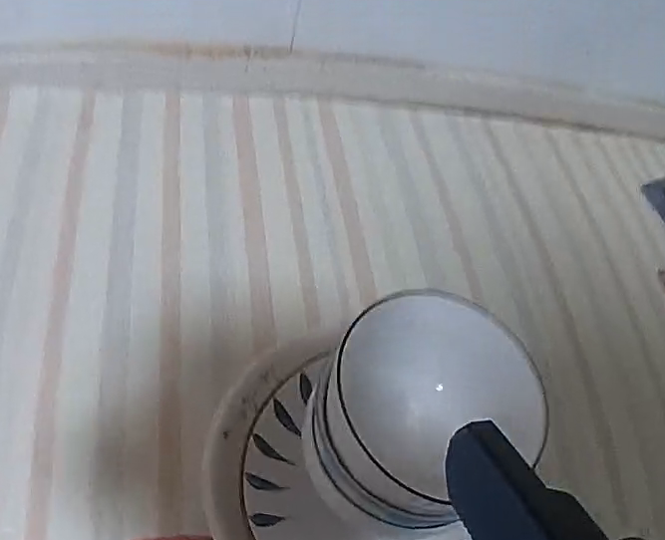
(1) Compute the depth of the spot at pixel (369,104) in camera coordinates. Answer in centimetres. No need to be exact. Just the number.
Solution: 58
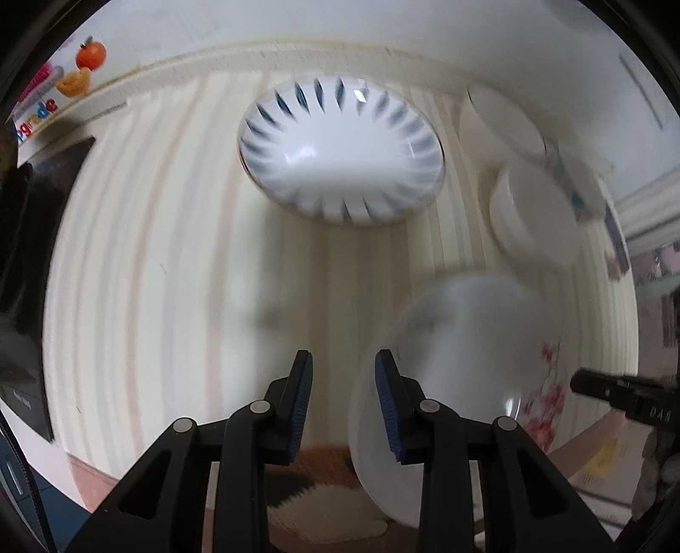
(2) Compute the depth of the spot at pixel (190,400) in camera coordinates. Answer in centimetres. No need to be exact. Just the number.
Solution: 16
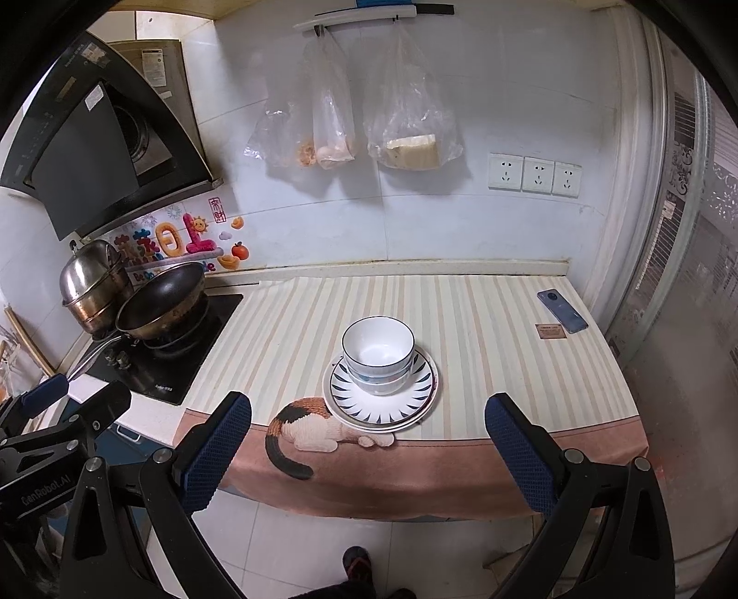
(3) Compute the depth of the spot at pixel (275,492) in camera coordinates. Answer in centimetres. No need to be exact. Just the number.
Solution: 44
